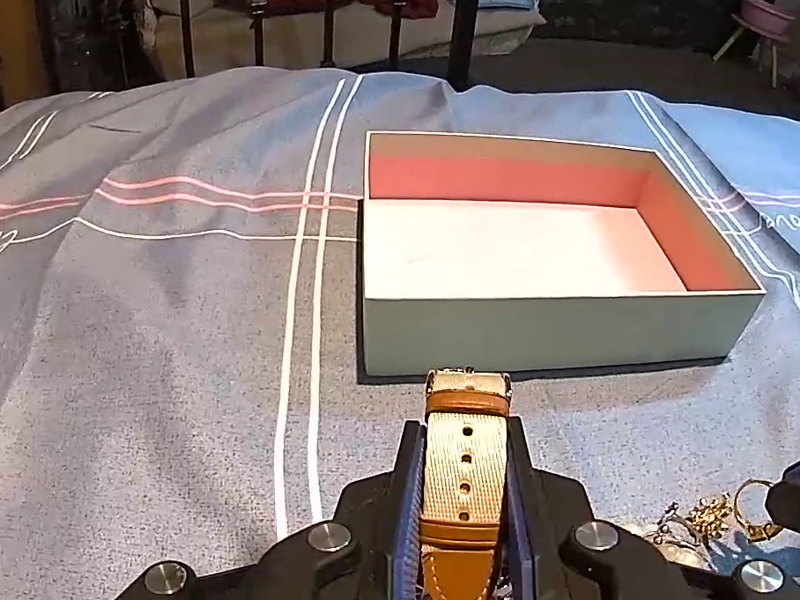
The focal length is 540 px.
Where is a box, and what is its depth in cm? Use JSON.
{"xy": [513, 255], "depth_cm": 32.1}
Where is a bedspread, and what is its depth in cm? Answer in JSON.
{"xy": [82, 363], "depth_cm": 20.7}
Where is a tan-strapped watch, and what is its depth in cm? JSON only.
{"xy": [469, 407], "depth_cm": 11.0}
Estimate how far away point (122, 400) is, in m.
0.198
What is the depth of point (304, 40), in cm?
114.7
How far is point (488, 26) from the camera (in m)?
1.323
